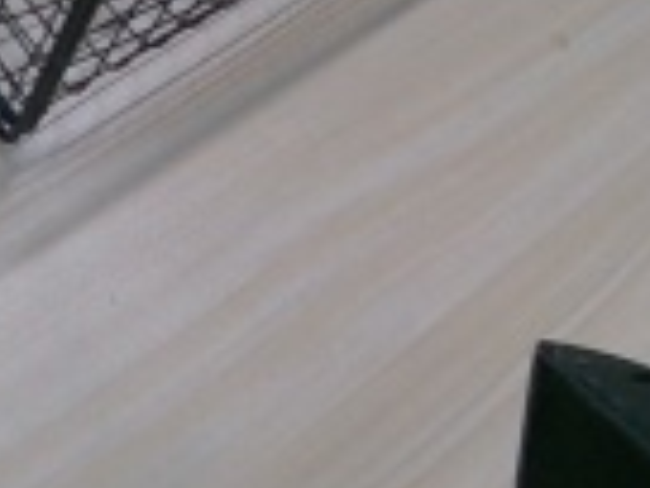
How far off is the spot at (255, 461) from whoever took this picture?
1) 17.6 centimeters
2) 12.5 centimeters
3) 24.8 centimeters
3) 24.8 centimeters
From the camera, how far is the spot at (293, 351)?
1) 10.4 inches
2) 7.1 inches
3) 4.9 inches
1) 10.4 inches
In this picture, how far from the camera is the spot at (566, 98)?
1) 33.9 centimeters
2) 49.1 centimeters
1) 33.9 centimeters
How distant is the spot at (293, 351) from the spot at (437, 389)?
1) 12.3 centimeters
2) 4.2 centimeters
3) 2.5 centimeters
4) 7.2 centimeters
2) 4.2 centimeters
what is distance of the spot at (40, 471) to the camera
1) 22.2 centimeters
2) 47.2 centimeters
1) 22.2 centimeters
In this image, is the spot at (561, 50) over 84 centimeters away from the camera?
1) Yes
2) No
2) No
